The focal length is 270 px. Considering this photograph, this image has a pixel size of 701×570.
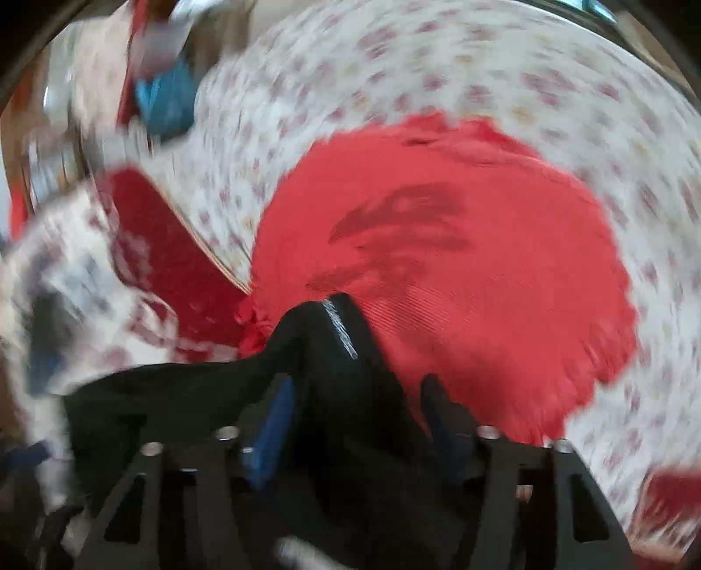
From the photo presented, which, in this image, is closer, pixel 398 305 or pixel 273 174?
pixel 398 305

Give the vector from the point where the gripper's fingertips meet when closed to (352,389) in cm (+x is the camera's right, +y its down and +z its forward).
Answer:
(-0.1, 0.2, 0.0)

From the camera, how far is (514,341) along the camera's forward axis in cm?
14.4

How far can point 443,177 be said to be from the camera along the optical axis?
0.548 ft

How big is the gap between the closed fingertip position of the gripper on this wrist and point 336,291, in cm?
6.9

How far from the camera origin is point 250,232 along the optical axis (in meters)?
0.336

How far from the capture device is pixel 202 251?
306mm

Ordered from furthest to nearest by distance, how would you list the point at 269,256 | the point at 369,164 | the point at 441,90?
the point at 441,90 > the point at 269,256 > the point at 369,164

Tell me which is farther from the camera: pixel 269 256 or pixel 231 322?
pixel 231 322

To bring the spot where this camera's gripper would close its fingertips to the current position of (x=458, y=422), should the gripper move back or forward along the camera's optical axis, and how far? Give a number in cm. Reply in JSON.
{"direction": "back", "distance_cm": 4.7}

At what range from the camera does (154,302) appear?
247 millimetres

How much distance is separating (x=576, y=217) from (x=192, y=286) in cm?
37.3

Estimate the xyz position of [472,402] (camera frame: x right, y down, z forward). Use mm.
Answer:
(74, 56, 148)

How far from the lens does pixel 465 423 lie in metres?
0.080

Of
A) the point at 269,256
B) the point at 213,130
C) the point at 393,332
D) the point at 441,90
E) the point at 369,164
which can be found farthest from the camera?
the point at 213,130

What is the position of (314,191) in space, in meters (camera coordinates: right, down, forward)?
(-0.031, -0.097, 0.203)

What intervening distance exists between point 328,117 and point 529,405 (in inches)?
16.46

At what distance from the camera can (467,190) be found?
0.160 meters

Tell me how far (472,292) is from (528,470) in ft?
0.375

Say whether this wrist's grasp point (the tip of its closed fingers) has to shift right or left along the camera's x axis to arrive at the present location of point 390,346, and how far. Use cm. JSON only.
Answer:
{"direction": "right", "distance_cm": 2.2}

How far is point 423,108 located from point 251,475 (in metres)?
0.374

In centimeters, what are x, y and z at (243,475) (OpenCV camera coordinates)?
(-3.0, 4.5, 6.0)

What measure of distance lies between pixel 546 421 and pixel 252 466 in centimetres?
17.8

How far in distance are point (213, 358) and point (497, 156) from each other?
0.285 m

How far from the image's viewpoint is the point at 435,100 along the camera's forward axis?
0.803 ft

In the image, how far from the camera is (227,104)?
37.9cm
